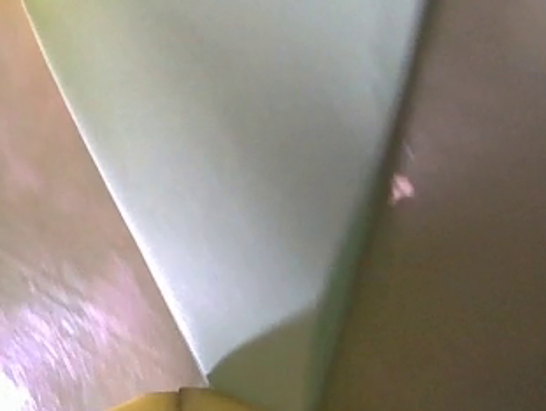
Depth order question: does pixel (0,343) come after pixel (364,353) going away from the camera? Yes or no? yes
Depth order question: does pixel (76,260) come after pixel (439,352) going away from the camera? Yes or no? yes
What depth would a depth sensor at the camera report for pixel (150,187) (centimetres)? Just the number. 8.7
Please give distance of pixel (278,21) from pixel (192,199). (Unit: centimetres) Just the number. 2.5
